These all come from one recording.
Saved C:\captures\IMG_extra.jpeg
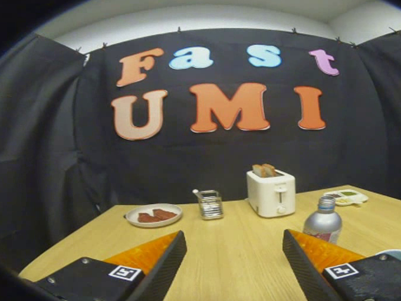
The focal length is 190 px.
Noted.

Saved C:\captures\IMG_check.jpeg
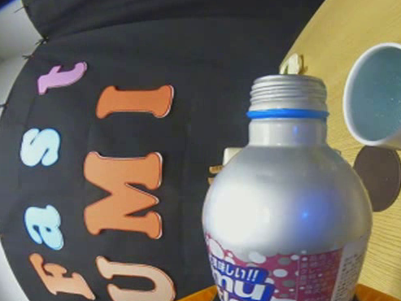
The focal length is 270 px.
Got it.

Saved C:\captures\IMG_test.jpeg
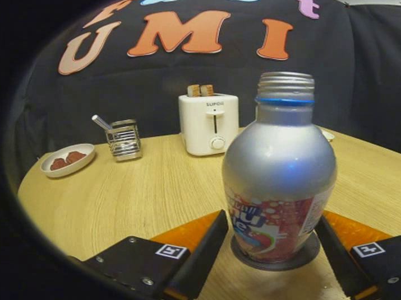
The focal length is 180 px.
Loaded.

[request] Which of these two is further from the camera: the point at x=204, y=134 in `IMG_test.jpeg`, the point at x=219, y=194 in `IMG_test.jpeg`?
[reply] point at x=204, y=134 in `IMG_test.jpeg`
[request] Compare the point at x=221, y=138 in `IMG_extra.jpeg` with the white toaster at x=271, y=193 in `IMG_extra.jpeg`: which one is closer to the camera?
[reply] white toaster at x=271, y=193 in `IMG_extra.jpeg`
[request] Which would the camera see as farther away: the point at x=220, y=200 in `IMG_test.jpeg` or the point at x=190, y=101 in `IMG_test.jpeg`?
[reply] point at x=190, y=101 in `IMG_test.jpeg`
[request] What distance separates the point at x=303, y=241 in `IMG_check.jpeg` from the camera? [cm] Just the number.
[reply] 7.4
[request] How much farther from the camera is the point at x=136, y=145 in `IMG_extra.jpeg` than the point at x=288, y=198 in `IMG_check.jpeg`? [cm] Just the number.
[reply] 75.8
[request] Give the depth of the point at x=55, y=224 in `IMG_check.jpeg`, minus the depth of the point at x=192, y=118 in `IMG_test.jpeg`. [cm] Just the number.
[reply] 41.6
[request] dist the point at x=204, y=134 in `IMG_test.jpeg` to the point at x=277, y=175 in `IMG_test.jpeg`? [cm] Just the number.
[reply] 28.8
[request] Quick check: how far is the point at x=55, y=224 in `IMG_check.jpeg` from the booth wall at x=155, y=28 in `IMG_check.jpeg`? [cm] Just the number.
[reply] 77.5
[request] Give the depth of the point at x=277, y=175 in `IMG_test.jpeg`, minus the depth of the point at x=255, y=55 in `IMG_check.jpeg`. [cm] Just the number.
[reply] -66.5
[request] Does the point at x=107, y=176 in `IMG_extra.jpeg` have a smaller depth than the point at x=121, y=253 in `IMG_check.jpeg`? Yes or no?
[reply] no
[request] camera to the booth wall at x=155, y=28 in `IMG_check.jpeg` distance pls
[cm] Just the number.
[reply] 78.1
